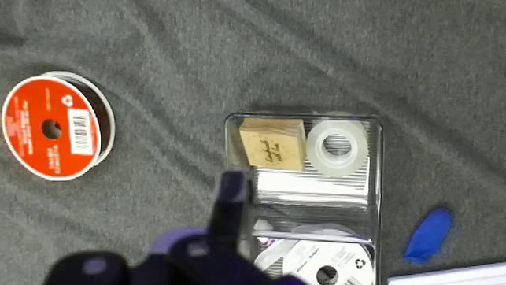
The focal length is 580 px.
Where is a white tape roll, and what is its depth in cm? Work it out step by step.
Location: (336, 164)
Endpoints: (307, 148), (367, 148)
Apparent size = 367 - 307 = 60 px
True size ~ 5.3 cm
Depth = focal length * true size / apparent size = 580 * 5.3 / 60 = 51.2 cm
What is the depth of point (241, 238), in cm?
12.7
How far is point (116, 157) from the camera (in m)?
0.56
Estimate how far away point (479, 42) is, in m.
0.47
